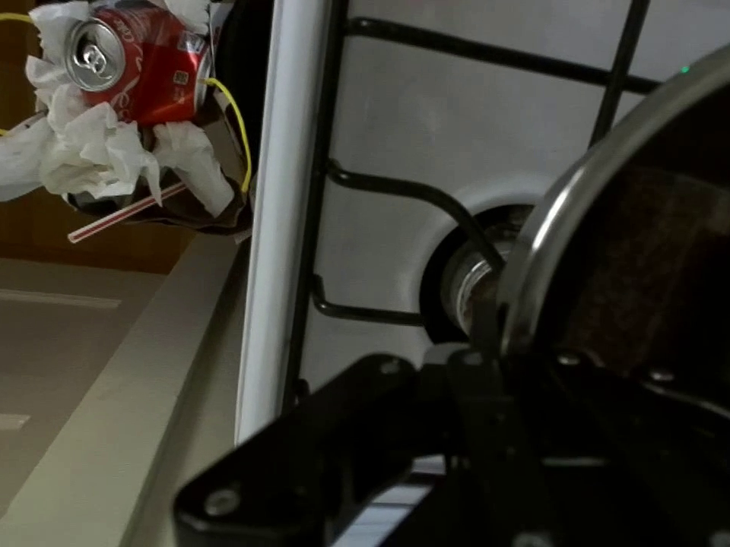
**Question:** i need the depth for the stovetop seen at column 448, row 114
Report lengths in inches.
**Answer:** approximately 10.6 in

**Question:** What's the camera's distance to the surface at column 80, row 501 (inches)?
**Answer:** approximately 17.2 in

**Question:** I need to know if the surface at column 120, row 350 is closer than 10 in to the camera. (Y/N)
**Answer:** N

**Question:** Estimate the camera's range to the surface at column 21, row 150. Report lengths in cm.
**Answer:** approximately 45.3 cm

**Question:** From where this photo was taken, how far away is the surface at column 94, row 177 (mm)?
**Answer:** approximately 491 mm

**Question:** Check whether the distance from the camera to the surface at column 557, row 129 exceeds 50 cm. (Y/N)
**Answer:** N

